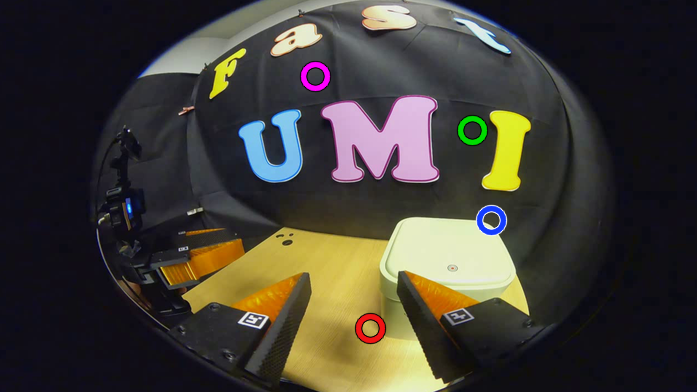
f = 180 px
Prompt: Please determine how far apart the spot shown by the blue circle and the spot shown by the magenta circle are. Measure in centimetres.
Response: 83.8 cm

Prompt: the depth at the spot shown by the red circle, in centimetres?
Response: 32.3 cm

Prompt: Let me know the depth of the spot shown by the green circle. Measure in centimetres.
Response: 38.5 cm

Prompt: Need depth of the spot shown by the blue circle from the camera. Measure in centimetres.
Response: 48.5 cm

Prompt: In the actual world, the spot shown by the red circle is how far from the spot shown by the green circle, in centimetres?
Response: 66.6 cm

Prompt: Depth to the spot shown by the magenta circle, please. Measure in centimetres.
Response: 45.6 cm

